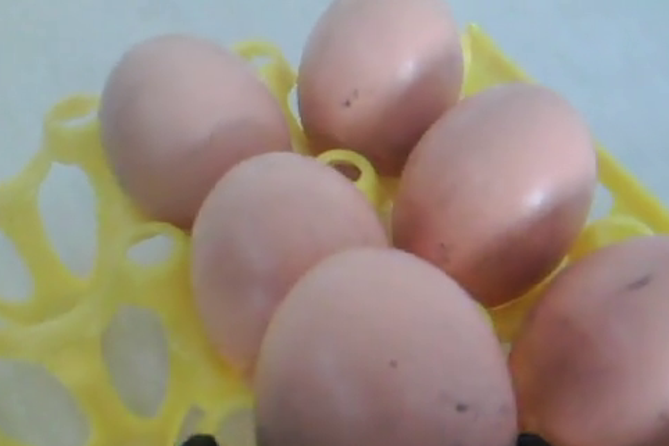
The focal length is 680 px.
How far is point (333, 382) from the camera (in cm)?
9.5
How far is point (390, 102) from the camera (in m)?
0.155
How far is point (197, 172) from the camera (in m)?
0.141
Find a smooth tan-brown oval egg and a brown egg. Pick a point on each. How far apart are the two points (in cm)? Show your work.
Smooth tan-brown oval egg: at (387, 406), depth ≈ 9.2 cm
Brown egg: at (498, 181), depth ≈ 13.5 cm
Difference across the image ≈ 4.4 cm
Depth difference = 13.5 − 9.2 = 4.3 cm
Straight-line distance = √(difference across the image² + depth difference²) = √(4.4² + 4.3²) = 6.2 cm
